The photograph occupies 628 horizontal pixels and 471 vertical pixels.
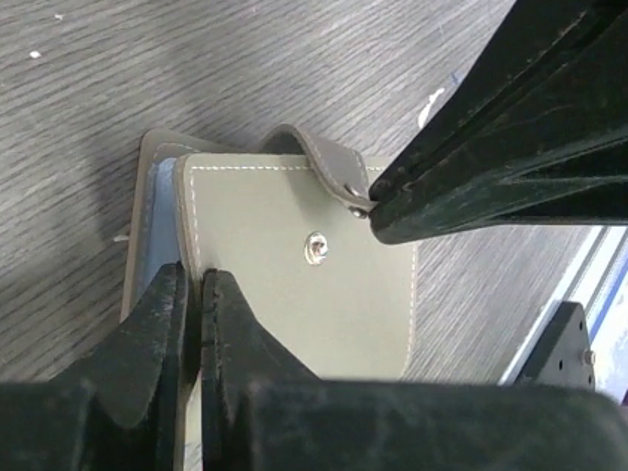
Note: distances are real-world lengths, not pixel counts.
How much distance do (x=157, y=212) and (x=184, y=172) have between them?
0.014 meters

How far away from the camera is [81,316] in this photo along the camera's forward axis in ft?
0.486

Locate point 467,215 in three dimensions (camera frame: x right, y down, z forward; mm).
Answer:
(34, -5, 155)

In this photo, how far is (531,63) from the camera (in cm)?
12.2

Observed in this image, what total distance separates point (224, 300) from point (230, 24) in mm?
100

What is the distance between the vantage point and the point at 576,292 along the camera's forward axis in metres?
0.446

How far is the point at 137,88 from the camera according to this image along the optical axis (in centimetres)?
16.0

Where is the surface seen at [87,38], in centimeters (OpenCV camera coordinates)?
(-5.4, -4.8, 14.7)

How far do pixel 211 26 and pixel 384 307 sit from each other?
3.89 inches

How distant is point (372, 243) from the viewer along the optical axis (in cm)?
19.5

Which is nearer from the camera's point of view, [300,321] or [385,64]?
[300,321]

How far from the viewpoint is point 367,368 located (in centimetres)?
20.2

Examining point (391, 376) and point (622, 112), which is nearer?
point (622, 112)

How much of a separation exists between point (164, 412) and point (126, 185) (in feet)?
0.314

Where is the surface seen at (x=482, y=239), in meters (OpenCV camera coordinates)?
(0.080, 0.001, 0.331)

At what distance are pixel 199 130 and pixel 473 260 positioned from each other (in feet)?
0.606

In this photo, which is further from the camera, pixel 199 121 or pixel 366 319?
pixel 366 319

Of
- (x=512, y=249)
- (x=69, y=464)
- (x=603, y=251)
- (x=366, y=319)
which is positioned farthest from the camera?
(x=603, y=251)

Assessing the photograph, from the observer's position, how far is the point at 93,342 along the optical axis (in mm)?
151

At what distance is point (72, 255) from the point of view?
0.477ft

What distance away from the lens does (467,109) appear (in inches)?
5.30

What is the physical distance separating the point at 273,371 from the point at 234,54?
0.125m

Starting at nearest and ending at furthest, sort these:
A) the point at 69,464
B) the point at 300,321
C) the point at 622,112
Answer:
the point at 69,464, the point at 622,112, the point at 300,321
